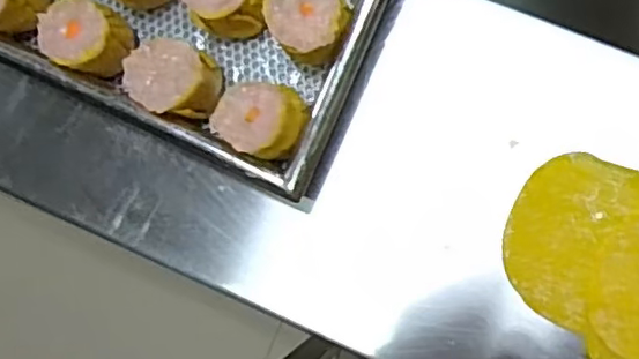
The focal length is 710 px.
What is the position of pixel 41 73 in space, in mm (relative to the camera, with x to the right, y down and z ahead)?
(-131, -51, 344)

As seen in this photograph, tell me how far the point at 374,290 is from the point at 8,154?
0.342 m

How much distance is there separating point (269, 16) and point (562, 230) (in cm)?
16.3

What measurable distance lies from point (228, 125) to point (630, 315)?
0.197 metres

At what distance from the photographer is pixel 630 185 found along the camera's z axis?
0.310 meters

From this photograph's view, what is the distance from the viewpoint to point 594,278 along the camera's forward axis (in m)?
0.310

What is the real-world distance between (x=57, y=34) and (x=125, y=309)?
1.945 meters

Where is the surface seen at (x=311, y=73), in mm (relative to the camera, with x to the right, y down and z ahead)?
(-4, -52, 344)

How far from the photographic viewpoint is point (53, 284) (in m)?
1.974

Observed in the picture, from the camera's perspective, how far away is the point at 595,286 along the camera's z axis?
12.20 inches

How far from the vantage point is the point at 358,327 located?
621 millimetres

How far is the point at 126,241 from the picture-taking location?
1.188 ft

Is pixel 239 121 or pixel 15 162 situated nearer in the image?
pixel 239 121

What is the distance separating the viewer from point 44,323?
1.970m

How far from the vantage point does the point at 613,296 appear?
1.010 ft

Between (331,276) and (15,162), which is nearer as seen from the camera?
(15,162)

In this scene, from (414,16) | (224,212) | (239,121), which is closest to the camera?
(239,121)

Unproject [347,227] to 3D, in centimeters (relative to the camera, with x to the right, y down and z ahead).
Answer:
(2.5, 4.1, 60.8)

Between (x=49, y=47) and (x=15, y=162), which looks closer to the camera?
(x=49, y=47)

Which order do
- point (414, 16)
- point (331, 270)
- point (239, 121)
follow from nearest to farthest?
point (239, 121), point (414, 16), point (331, 270)

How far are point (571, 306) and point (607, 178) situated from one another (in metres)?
0.060

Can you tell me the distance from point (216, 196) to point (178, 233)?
1.03 inches

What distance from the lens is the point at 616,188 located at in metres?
0.311
